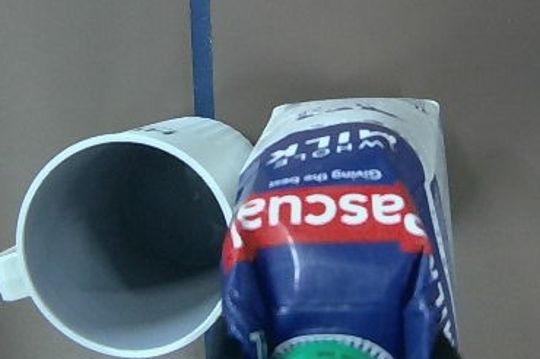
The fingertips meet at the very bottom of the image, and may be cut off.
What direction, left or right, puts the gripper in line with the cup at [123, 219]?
left
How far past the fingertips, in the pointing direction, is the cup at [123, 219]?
0.167 m
